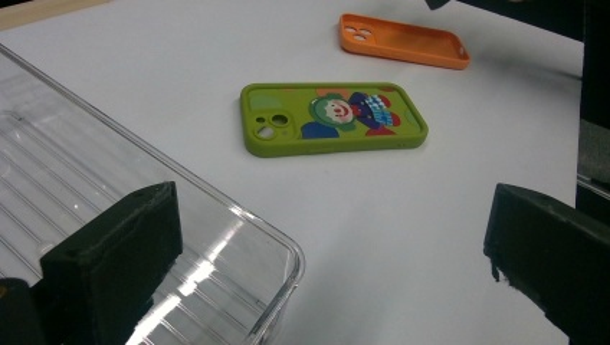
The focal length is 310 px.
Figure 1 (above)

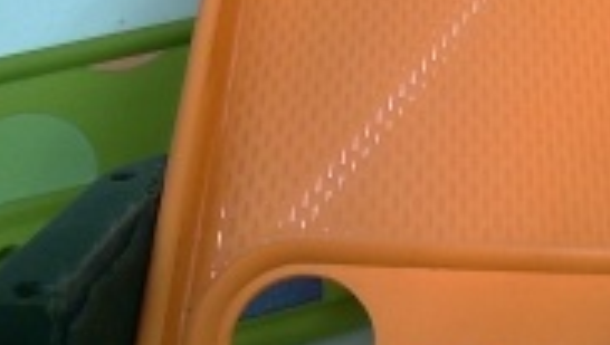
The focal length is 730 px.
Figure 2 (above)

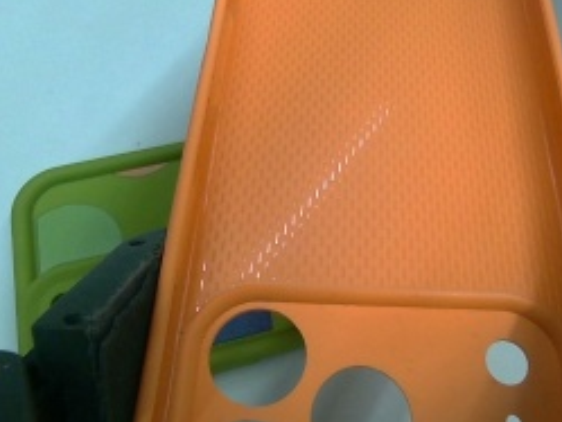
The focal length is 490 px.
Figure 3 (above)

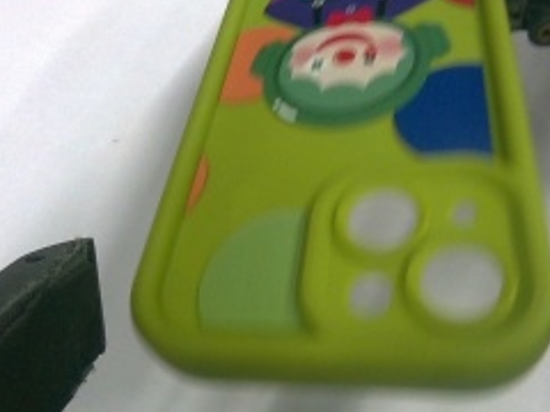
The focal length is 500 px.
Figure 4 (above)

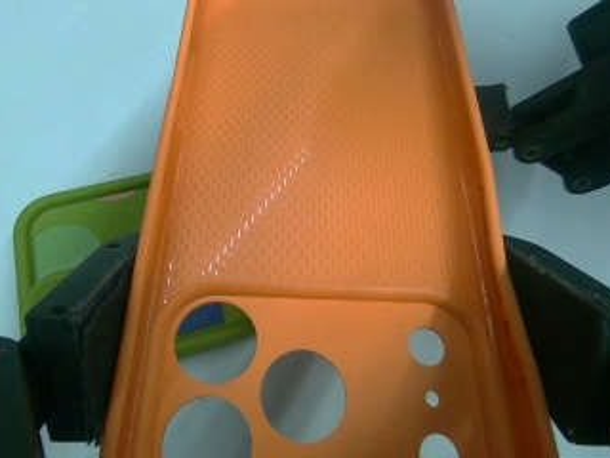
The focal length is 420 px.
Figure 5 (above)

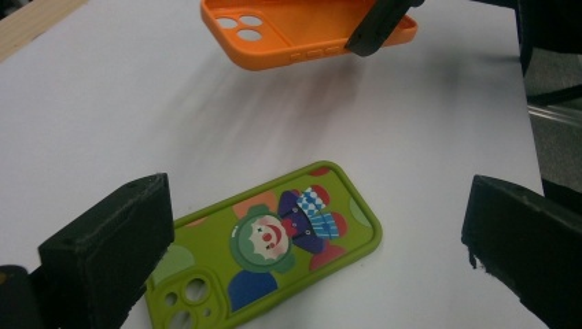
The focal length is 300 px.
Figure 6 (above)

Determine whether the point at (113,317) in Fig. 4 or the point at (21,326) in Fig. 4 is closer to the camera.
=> The point at (21,326) in Fig. 4
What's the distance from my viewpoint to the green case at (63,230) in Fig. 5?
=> 15.7 cm
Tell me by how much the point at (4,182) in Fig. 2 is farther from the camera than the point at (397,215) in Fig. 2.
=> 7.7 cm
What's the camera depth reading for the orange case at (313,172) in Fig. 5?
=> 9.2 cm
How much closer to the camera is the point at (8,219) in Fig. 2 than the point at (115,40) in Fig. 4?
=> 7.0 cm
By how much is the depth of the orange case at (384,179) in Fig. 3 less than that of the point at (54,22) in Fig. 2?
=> 9.5 cm
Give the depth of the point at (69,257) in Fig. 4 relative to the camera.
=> 8.1 cm
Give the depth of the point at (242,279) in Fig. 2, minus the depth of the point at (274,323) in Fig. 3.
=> -6.4 cm
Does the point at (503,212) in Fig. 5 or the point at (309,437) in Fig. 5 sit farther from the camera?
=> The point at (503,212) in Fig. 5
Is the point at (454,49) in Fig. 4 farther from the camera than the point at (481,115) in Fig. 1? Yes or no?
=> No
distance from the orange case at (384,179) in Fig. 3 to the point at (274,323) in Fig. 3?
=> 7.2 cm
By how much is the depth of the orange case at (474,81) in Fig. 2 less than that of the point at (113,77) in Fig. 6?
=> 19.4 cm
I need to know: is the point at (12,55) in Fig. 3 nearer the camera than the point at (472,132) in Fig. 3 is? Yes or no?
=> No
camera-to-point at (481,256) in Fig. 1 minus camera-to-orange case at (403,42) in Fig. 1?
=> -17.2 cm
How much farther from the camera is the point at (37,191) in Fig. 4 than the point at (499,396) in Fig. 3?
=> 12.4 cm
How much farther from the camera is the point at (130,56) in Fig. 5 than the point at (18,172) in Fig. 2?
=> 4.5 cm
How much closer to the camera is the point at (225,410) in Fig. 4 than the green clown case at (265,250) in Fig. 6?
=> 2.6 cm
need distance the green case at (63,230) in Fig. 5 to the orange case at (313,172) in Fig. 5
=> 11.7 cm
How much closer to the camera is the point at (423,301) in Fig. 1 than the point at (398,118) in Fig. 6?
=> 9.5 cm
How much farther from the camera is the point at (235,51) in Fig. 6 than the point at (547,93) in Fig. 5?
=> 4.1 cm
